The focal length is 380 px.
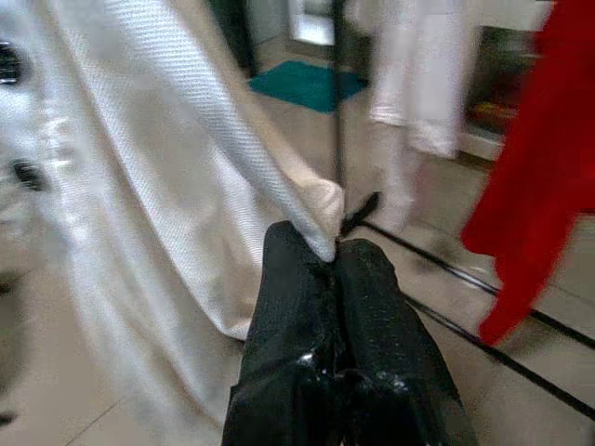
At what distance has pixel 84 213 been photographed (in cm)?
12.6

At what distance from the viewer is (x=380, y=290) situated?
0.068 m

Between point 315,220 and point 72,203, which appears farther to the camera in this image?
point 72,203

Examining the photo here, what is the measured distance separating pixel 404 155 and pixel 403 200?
0.096 m

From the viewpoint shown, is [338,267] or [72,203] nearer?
[338,267]

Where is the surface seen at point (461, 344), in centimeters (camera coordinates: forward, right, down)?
(79.8, 35.1, 26.5)

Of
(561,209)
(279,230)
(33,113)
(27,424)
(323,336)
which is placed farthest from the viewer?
(27,424)

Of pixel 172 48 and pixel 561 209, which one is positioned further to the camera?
pixel 561 209

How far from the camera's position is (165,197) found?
112 millimetres

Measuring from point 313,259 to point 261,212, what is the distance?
0.152 feet

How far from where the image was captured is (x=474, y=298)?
2.823 feet

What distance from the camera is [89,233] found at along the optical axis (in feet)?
0.425

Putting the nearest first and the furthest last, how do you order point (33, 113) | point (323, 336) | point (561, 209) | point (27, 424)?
point (323, 336) < point (33, 113) < point (561, 209) < point (27, 424)

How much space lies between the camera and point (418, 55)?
0.452 m

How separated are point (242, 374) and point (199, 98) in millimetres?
48

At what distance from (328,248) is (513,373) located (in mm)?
868

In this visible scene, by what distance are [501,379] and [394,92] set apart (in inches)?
24.80

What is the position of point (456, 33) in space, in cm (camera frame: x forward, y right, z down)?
(42.8, 18.2, -21.3)

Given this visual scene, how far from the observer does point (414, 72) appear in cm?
46.5

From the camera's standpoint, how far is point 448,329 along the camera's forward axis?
2.684ft

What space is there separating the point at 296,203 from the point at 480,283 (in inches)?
36.10

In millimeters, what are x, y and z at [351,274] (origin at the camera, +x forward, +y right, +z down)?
(71, 10, 10)

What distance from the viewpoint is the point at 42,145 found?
0.116 meters
